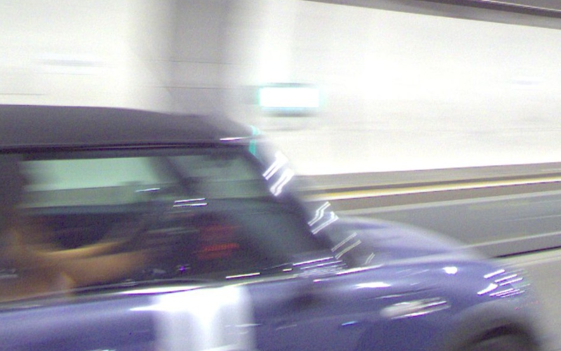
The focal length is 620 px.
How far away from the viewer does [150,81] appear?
9.67 m

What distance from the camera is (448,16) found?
483 inches

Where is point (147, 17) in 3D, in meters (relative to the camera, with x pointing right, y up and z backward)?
(-2.03, 2.32, -9.38)

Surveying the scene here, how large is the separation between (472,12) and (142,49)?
22.7 ft

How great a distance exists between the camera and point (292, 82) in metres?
10.9

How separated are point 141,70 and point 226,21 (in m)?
1.59

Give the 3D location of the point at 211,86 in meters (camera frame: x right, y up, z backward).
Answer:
(-1.13, 1.41, -10.16)

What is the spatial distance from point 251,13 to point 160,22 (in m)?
1.56

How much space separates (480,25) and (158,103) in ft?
23.1

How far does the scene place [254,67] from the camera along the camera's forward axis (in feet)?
34.5

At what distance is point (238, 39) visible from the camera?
10235 millimetres

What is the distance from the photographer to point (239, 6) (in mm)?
10024

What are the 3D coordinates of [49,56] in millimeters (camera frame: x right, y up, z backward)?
(-3319, 1638, -8912)

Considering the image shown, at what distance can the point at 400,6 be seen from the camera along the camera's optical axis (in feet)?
38.0

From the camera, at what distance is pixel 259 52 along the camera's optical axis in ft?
34.4

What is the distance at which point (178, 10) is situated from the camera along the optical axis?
9595mm
